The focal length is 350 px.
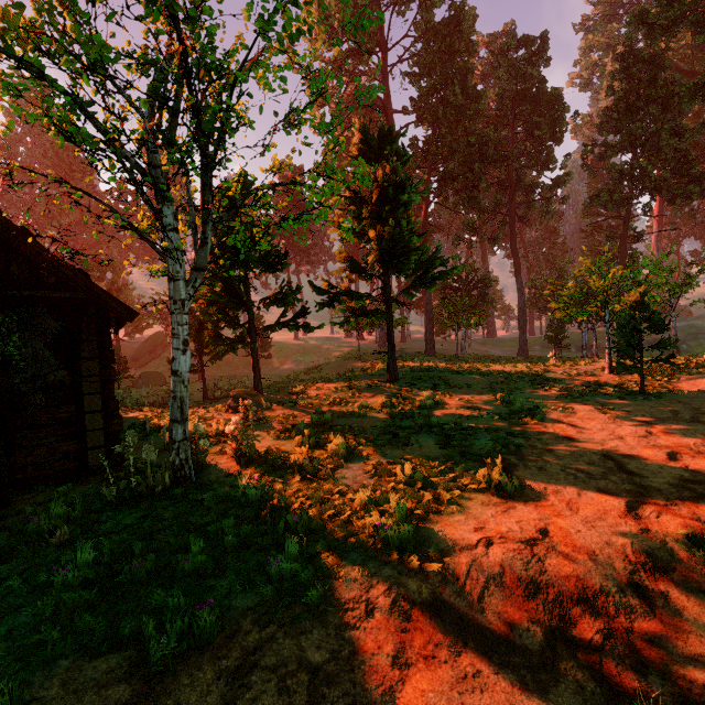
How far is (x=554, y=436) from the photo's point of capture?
8750mm

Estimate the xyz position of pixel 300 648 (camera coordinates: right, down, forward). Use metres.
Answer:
(-0.48, 2.70, 3.22)

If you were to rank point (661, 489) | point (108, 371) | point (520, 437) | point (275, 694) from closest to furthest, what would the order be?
point (275, 694) < point (661, 489) < point (108, 371) < point (520, 437)

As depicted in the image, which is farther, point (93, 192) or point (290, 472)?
point (93, 192)

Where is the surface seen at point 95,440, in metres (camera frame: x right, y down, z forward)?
(-5.30, 1.81, 7.27)

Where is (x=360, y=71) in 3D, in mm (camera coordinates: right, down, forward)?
(992, -33784, 42312)

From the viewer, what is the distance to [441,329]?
149 ft

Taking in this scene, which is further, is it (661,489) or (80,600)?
(661,489)

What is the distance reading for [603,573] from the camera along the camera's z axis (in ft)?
13.4

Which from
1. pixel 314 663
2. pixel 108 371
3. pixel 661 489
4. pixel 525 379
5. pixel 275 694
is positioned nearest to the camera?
pixel 275 694

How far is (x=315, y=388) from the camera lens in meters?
15.5

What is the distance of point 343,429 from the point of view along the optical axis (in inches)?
401

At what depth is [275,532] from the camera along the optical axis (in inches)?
195

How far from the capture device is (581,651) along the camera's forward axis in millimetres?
3400

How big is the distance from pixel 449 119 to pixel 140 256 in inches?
2027

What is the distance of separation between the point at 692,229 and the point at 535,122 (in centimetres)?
4950

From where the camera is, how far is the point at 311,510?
5.41 meters

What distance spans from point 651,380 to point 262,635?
16.9m

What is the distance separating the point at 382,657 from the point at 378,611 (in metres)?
0.40

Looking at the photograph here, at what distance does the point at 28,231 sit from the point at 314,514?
787 centimetres

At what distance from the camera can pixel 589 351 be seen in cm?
3831

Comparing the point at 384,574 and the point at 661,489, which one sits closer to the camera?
the point at 384,574

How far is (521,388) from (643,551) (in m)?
9.84
